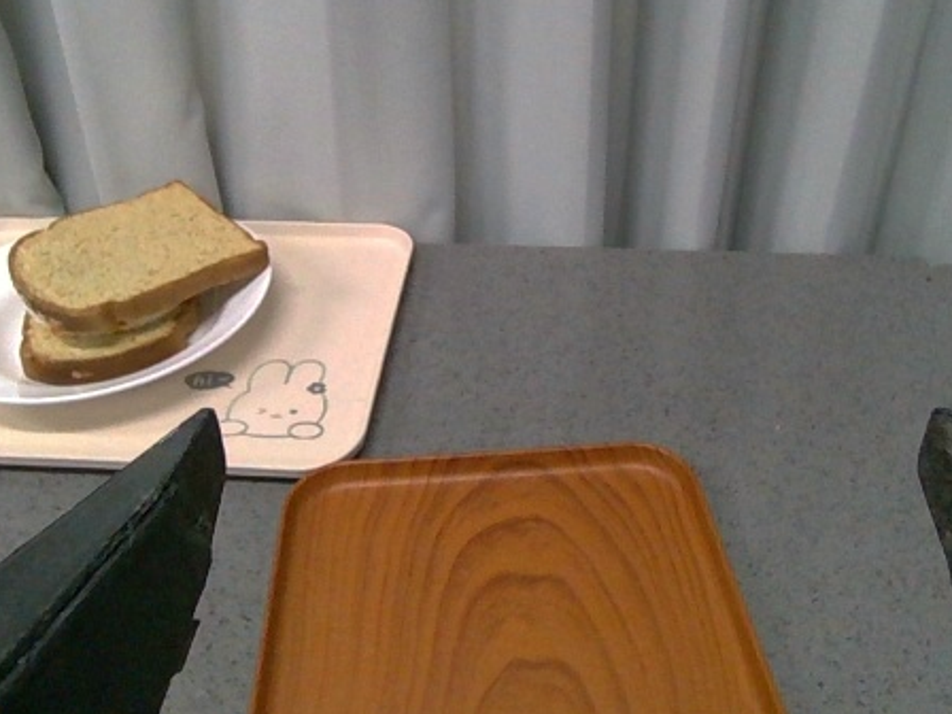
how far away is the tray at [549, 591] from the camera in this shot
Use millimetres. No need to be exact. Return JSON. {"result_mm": 405}
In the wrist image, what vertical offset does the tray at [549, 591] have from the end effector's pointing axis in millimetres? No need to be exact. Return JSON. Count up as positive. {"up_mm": -279}
